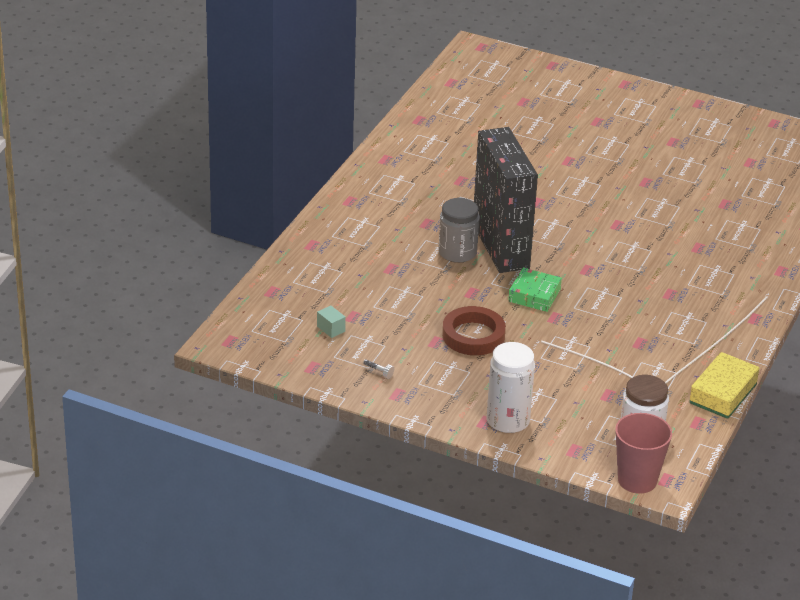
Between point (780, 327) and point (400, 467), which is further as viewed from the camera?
point (400, 467)

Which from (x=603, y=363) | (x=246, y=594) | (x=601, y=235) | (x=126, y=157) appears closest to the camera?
(x=246, y=594)

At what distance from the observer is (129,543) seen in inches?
143.32

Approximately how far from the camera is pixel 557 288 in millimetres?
3999

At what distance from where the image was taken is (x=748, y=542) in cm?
465.8

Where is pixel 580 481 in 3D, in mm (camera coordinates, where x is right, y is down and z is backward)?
(292, 294, -3614)

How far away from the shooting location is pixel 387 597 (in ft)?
11.307

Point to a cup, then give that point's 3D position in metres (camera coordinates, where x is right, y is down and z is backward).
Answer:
[641,450], at (0.381, 0.238, -3.523)

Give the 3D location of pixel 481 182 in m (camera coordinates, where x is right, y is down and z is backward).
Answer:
(0.149, -0.215, -4.084)

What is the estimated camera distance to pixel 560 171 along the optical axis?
4332 millimetres

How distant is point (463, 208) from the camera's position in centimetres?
404.0

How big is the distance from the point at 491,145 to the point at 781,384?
135.8 cm

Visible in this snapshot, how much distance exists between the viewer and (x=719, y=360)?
12.516 feet

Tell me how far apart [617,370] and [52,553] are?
1.362m

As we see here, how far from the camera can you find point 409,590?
3.416 m

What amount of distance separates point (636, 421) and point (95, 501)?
2.903 ft

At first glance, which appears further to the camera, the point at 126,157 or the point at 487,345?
the point at 126,157

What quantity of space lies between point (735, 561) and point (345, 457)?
33.99 inches
